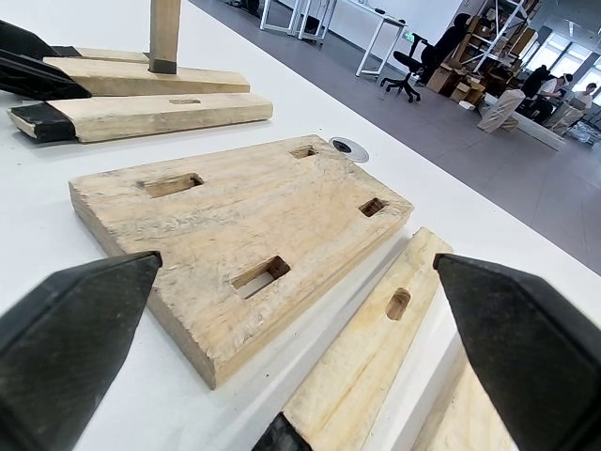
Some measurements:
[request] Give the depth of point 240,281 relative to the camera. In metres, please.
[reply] 0.159 metres.
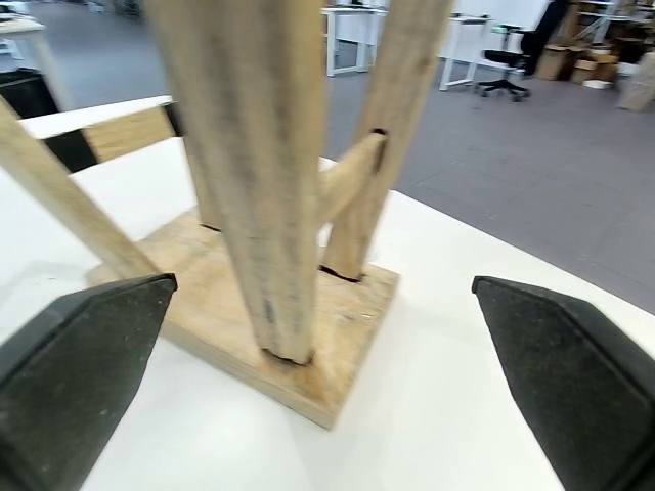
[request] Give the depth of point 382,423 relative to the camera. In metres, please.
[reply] 0.195 metres.
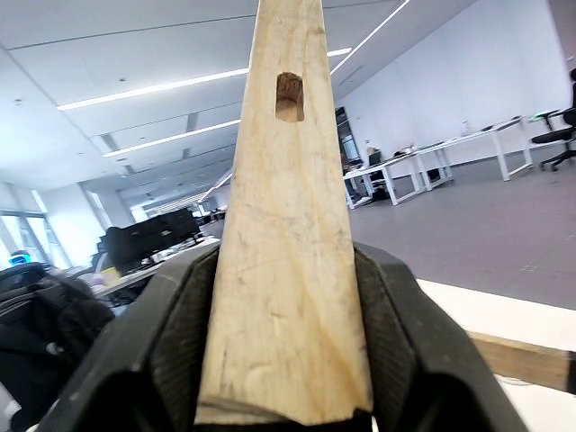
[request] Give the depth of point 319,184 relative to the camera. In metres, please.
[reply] 0.089 metres.
